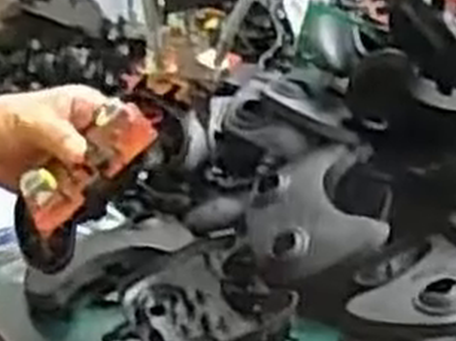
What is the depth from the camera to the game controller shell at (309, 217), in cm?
75.2
